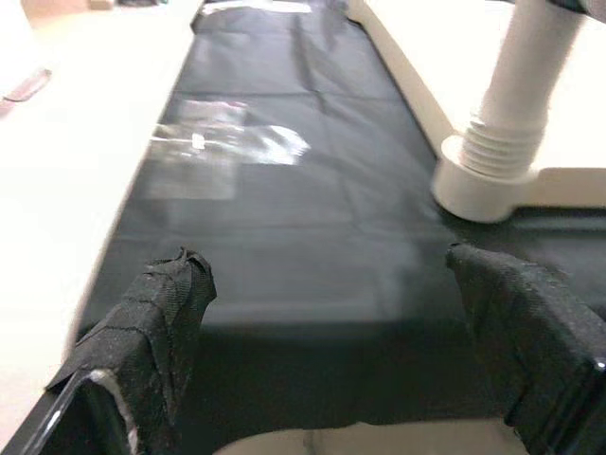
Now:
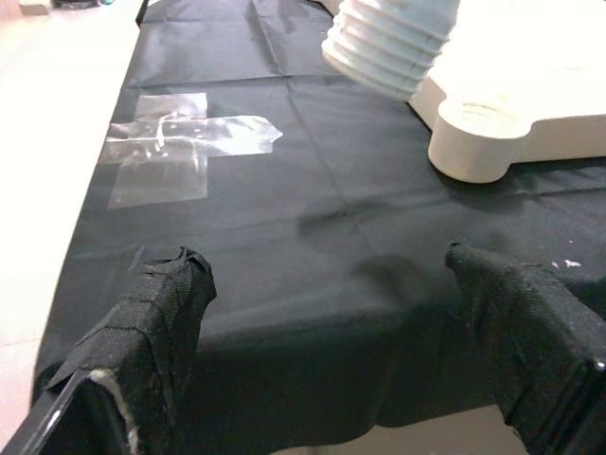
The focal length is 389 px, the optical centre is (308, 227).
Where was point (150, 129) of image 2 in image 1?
[189, 132]
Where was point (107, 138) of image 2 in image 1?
[152, 137]
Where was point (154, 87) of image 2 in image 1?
[199, 93]
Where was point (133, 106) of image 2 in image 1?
[178, 110]
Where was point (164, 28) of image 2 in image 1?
[214, 37]
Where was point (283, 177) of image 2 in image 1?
[304, 189]
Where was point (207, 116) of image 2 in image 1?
[242, 124]
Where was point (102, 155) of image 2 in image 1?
[146, 152]
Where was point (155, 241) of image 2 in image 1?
[183, 233]
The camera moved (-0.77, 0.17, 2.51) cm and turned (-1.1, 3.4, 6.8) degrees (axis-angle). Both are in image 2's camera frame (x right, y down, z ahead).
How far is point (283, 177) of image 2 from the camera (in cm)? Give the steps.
Match in image 1: (304, 189)
Lens distortion: small
With the camera's turn undone = (304, 189) rotated by (1.1, -3.4, -6.8) degrees = (276, 183)
Parallax in x = 276 − 283 = -7 px, too small to triangulate
Estimated depth ≈ 27.7 cm
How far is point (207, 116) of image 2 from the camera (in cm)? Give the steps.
Match in image 1: (242, 124)
Lens distortion: small
With the camera's turn undone = (242, 124) rotated by (1.1, -3.4, -6.8) degrees = (205, 125)
Parallax in y = 125 − 116 = 9 px, too small to triangulate
Estimated depth ≈ 33.9 cm
